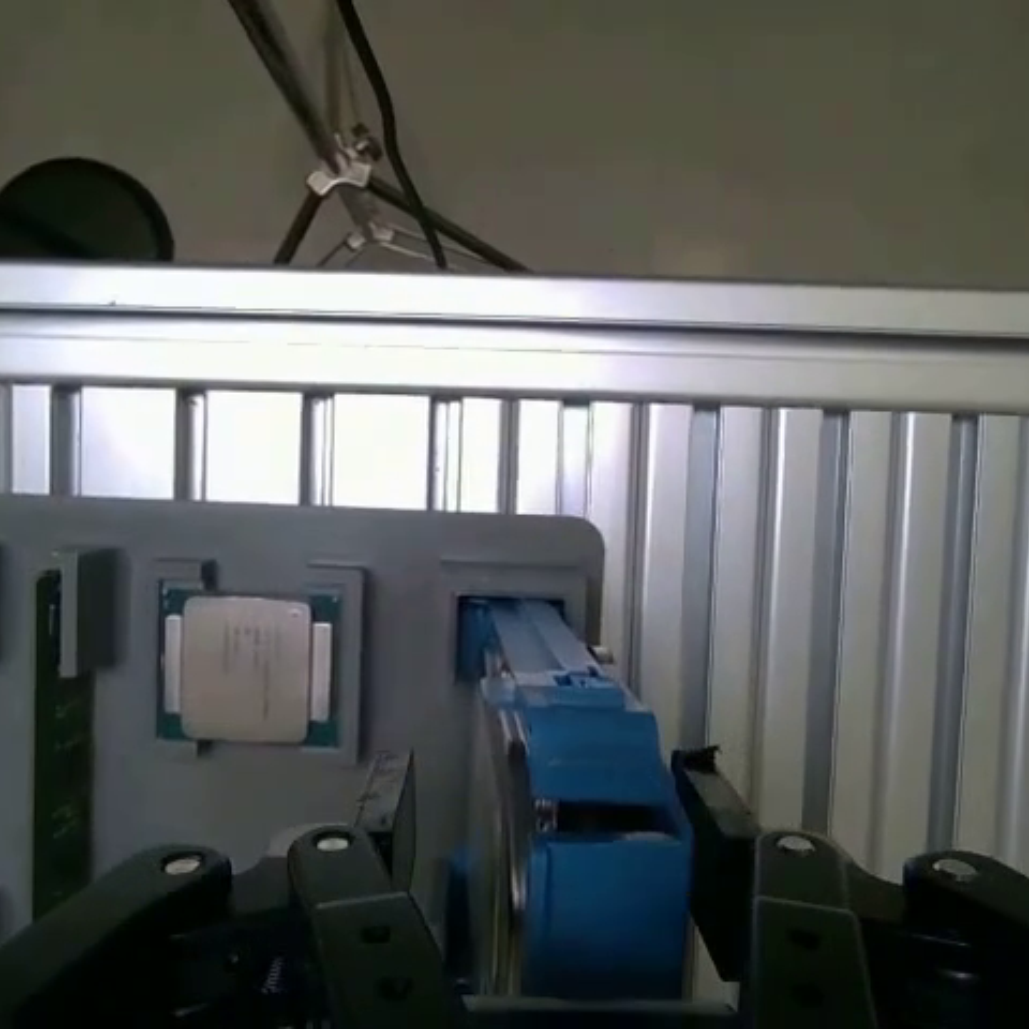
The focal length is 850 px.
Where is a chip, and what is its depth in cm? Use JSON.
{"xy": [245, 667], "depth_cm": 24.4}
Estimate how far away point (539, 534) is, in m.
0.26
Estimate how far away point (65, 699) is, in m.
0.24
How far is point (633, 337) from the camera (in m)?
0.26
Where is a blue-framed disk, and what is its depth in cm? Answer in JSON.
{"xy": [573, 804], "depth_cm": 11.5}
